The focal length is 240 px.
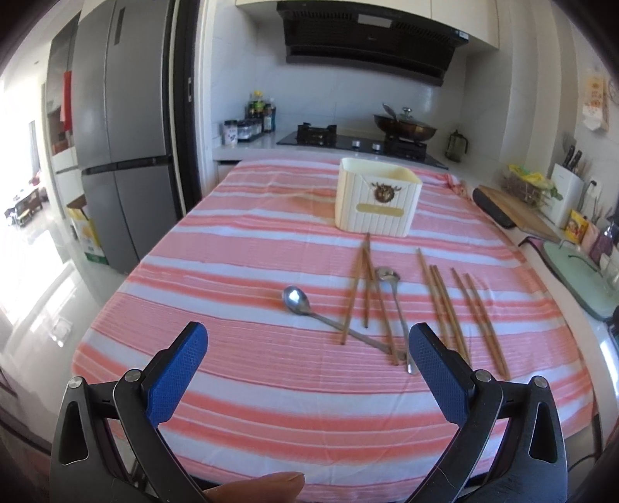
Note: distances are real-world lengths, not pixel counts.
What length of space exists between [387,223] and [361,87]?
110.8cm

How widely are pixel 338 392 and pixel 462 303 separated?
0.831 ft

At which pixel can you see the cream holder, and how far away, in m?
(375, 199), 0.428 m

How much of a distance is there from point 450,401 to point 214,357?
24.5cm

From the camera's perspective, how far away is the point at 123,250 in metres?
1.177

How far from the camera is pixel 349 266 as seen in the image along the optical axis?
1.281ft

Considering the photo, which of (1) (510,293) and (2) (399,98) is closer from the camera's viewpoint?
(1) (510,293)

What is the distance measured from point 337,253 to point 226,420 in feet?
1.034

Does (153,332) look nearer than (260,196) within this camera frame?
Yes

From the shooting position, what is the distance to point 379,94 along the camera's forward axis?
3.603ft

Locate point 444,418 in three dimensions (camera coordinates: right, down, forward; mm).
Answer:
(147, 174, 180)

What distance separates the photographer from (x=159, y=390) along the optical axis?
0.200 feet

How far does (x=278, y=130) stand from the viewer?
4.109 ft

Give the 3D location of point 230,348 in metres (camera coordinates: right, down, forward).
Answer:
(-0.089, 0.107, 0.253)

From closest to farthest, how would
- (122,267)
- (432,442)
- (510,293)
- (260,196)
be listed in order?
(432,442) → (510,293) → (260,196) → (122,267)

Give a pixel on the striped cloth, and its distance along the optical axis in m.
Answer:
(240, 240), 0.430 m

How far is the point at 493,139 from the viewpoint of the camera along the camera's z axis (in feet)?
2.571

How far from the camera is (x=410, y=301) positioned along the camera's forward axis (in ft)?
1.076

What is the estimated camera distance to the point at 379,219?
45.3cm
